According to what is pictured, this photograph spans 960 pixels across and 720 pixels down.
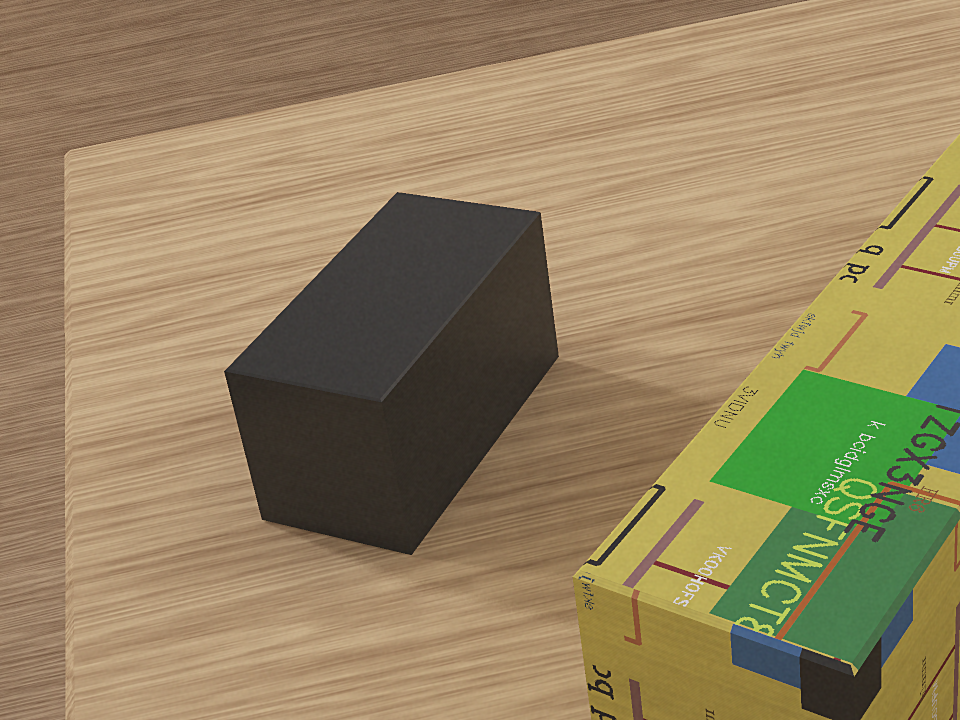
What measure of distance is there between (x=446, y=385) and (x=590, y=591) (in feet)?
0.29

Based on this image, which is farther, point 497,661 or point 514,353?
point 514,353

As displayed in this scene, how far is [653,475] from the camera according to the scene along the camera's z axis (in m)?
0.32

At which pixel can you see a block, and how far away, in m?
[396, 370], 0.295 m

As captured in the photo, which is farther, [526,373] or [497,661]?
[526,373]

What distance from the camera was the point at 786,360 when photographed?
257 millimetres

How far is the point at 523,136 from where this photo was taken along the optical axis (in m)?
0.43

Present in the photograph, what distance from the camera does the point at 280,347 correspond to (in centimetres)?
30.5

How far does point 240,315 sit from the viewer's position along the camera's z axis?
377mm

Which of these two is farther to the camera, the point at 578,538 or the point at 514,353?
the point at 514,353

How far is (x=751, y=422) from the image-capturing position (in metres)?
0.25

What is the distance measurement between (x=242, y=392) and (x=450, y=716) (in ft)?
0.22

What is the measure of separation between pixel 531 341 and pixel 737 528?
11.3cm

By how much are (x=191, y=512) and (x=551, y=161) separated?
0.13 meters

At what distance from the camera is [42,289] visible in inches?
89.77

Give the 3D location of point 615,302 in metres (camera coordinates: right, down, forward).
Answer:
(0.027, -0.012, 0.363)

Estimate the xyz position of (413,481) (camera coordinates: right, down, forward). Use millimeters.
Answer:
(-11, 20, 303)

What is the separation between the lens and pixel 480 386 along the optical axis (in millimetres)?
320
